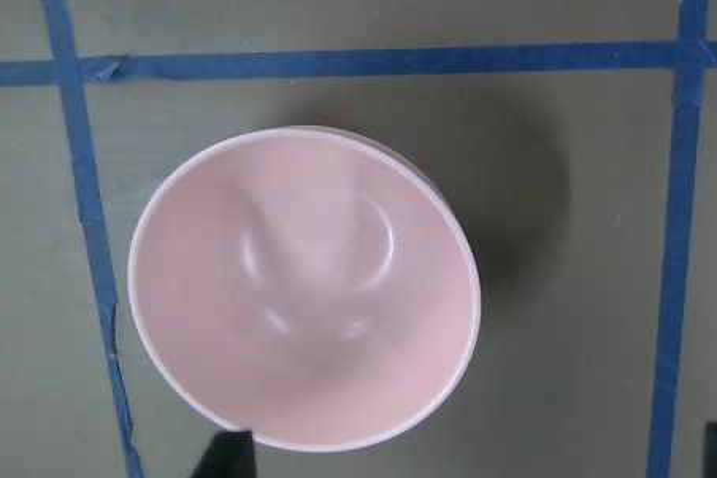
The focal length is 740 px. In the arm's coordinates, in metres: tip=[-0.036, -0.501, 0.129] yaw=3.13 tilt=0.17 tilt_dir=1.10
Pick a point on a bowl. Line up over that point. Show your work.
Bowl: pixel (303, 288)
Where the gripper would land: (477, 291)
Error right in the picture: about -0.071 m
Error up in the picture: about -0.020 m
Picture right, in the arm's axes = (cos(yaw), sin(yaw)) = (cos(3.13), sin(3.13)) = (-1.000, 0.012)
Picture up, in the arm's axes = (-sin(yaw), cos(yaw)) = (-0.012, -1.000)
Move = error right * picture right + error up * picture up = -0.071 * (-1.000, 0.012) + (-0.020) * (-0.012, -1.000) = (0.071, 0.019) m
Target = tip + move = (-0.036, -0.501) + (0.071, 0.019) = (0.035, -0.482) m
Distance to move = sqrt(0.071^2 + 0.019^2) = 0.073 m
Lined up to begin with (within 0.02 m)? 0.073 >= 0.02, so no
